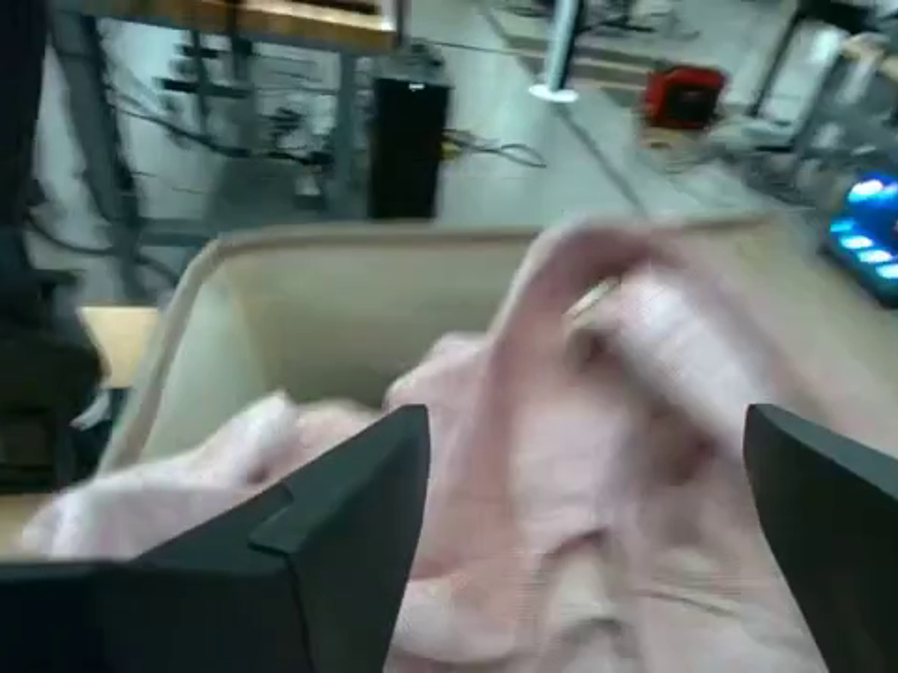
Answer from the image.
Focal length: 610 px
**Question:** How far in front of the end effector tip, along its axis, is the beige bin at 253,307, in cm? Round it. Just the number.
**Answer:** 19

**Question:** Lateral offset, tool tip to the beige bin at 253,307, in cm? Round it. Just the number. Positive means right.
**Answer:** -15

